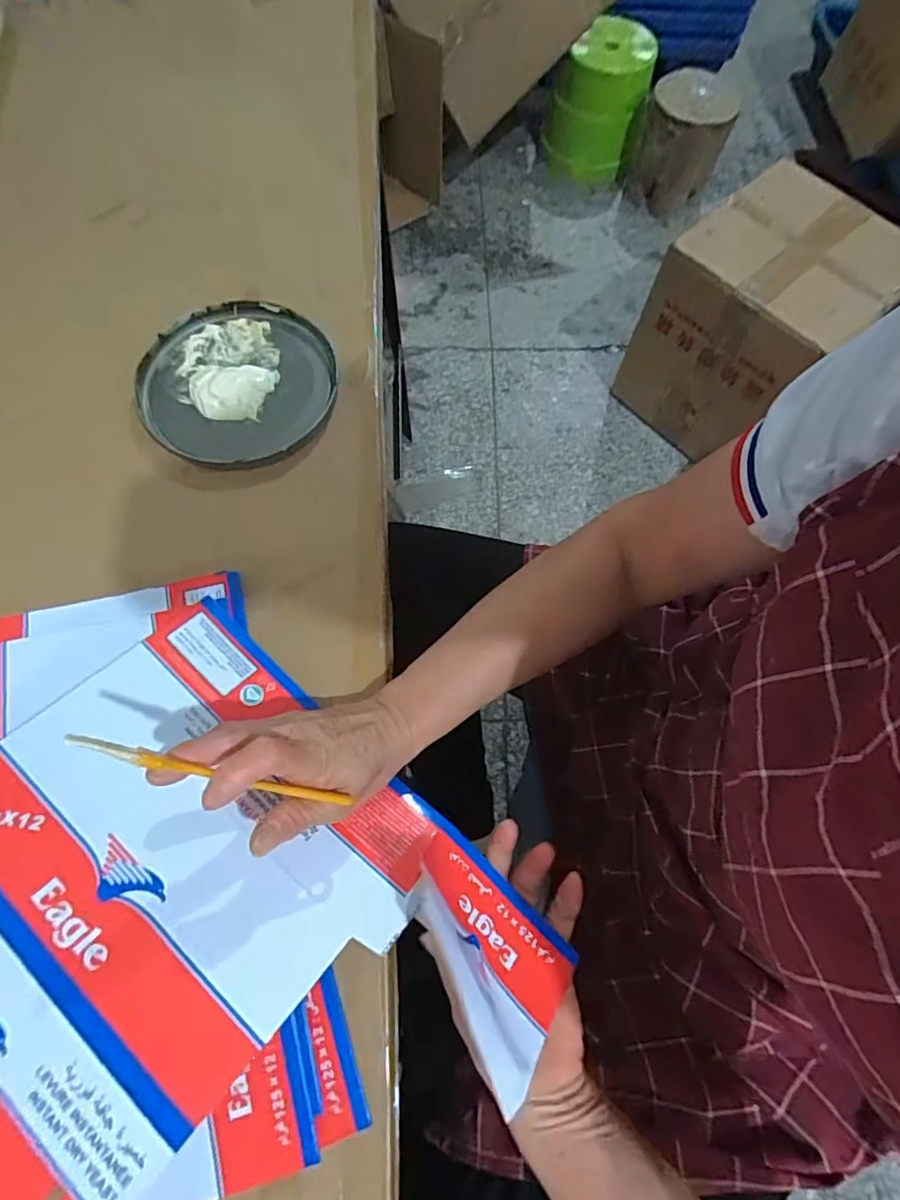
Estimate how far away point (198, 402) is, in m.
0.467
